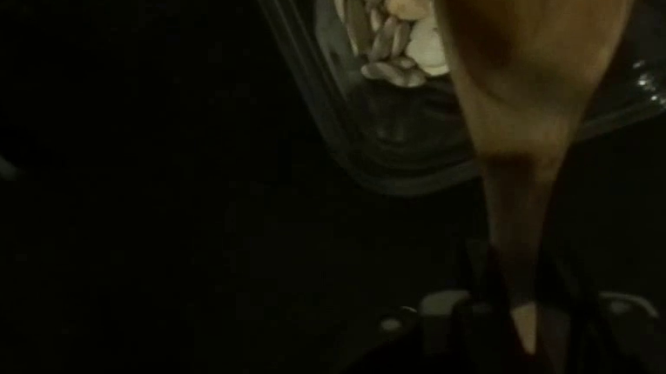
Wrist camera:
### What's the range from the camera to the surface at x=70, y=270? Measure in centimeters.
Maybe 32.9 cm.

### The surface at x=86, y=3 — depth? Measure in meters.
That's 0.242 m.

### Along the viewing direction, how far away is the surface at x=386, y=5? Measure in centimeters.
Approximately 22.6 cm.

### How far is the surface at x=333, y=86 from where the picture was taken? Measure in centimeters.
23.9 cm from the camera.

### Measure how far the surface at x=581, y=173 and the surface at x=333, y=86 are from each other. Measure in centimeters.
The distance is about 17.3 cm.

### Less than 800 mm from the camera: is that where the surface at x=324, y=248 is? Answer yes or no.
Yes

